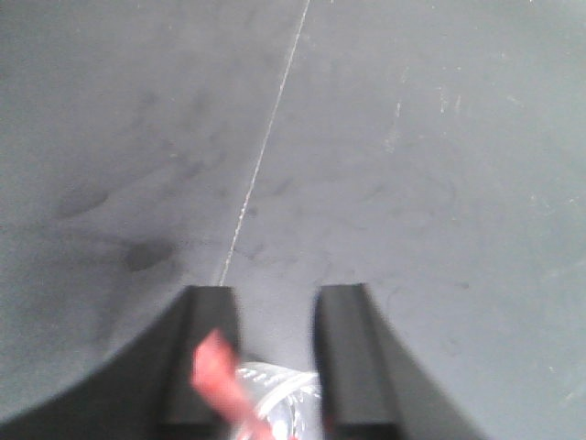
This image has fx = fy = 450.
which of the spot at pixel (383,23) and the spot at pixel (233,310) does the camera see from farther away The spot at pixel (383,23)
does the spot at pixel (162,258) sit closer to the lens than the spot at pixel (400,59) does
Reply YES or NO. YES
Any idea how far the spot at pixel (445,22) is from the spot at pixel (270,282) (inches)? 8.1 inches
Can you tell me which is farther away, the spot at pixel (445,22) or the spot at pixel (270,282)? The spot at pixel (445,22)
How far off is the spot at pixel (392,116) from whoever took this picture (inches)? 10.0 inches
Checking: how far is the spot at pixel (400,59) from the spot at pixel (383,23) (inches)? 0.9 inches
I want to know how far the spot at pixel (392,116) is from the spot at pixel (233,310). Report lengths in inches. 7.3 inches
